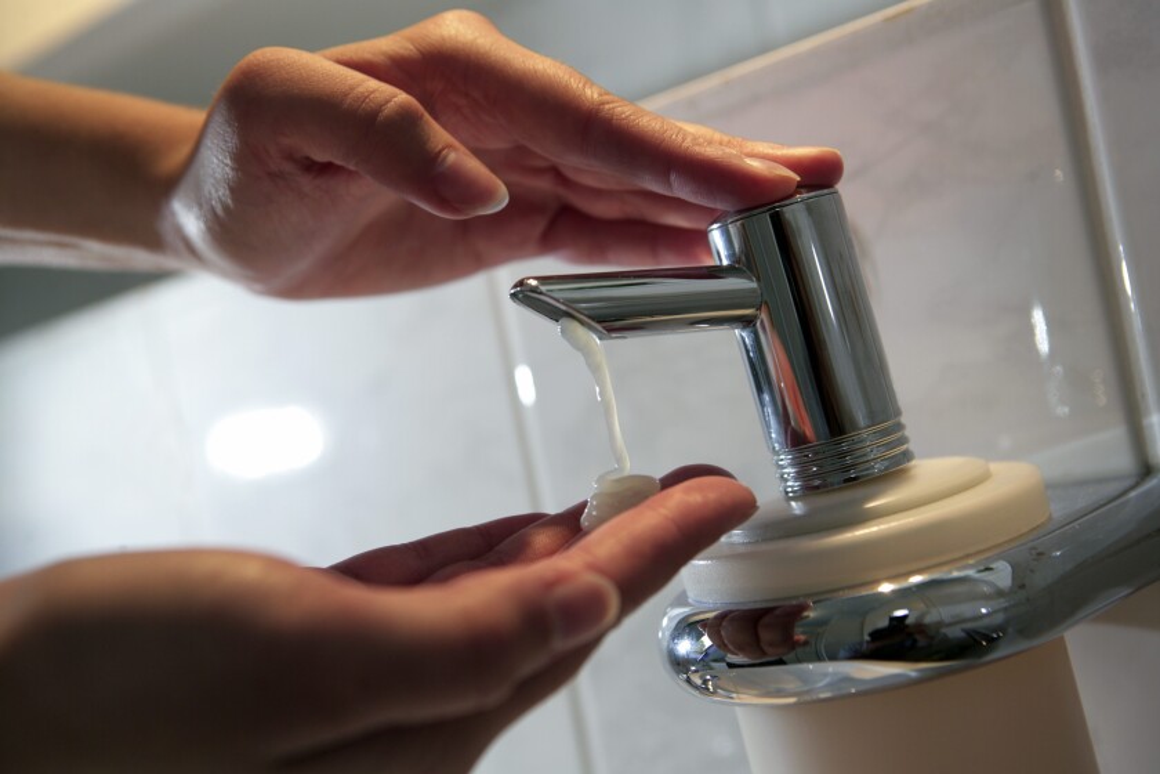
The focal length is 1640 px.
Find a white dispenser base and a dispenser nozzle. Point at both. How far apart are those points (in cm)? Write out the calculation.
White dispenser base: pixel (872, 532), depth ≈ 33.5 cm
Dispenser nozzle: pixel (774, 332), depth ≈ 36.1 cm
Difference across the image ≈ 4.5 cm
Depth difference = 36.1 − 33.5 = 2.6 cm
Total distance = √(difference across the image² + depth difference²) = √(4.5² + 2.6²) = 5.2 cm
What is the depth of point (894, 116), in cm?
41.2
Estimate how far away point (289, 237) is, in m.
0.430
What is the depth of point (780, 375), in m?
0.362
